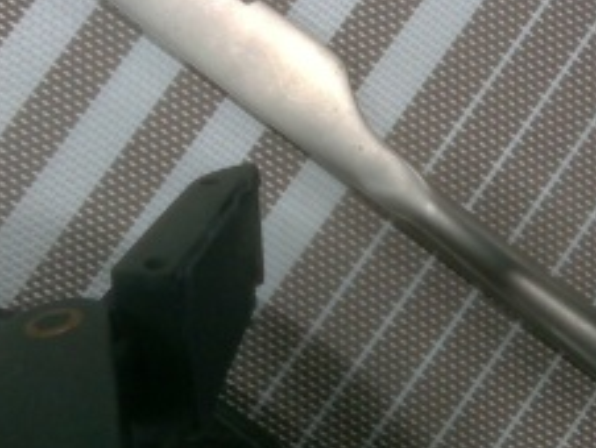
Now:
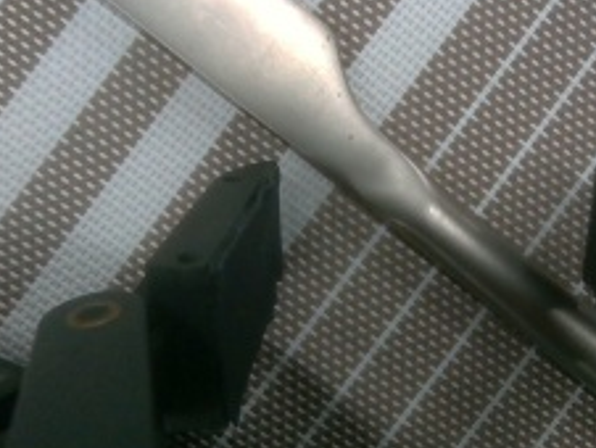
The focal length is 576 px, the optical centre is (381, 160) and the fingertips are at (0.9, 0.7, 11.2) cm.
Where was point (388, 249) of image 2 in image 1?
[394, 241]
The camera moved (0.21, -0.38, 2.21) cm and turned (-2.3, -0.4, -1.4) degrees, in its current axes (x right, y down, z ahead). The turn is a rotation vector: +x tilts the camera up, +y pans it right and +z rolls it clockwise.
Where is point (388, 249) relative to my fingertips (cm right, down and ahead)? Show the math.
Match in image 1: (394, 241)
Lens distortion: small
Without the rotation = (394, 241) rotated by (2.3, 0.4, 1.4) degrees = (396, 218)
Parallax in y = 218 - 249 = -31 px
Pixels from centre = 218 - 160 = 58 px
Depth = (focal length * move down - pixels from centre * move ahead) / parallax = (576 * (-0.38) - 58 * 2.21) / (-31) = (-218.88 - 128.18) / (-31) = -347.06 / (-31) = 11.2 cm
Right of the camera = (x - centre x) * depth / focal length = (388 - 381) * 11.2 / 576 = 0.1 cm
Down from the camera = (y - centre y) * depth / focal length = (249 - 160) * 11.2 / 576 = 1.7 cm
From the fingertips = (right, down, depth) - fingertips = (0.1, 1.7, 11.2) - (0.9, 0.7, 11.2) = (-0.8, 1.0, 0.0) cm
Between the fingers? maybe
